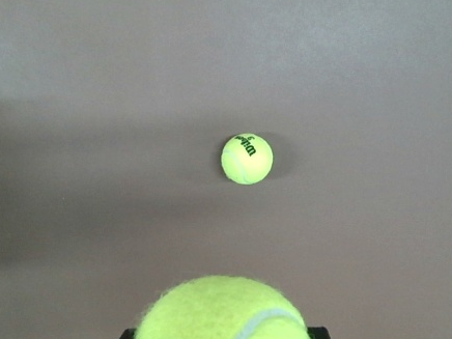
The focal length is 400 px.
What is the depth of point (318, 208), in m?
0.59
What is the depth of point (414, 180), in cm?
58.0
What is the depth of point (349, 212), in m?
0.59
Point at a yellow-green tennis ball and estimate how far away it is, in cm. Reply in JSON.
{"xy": [246, 153], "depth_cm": 50.9}
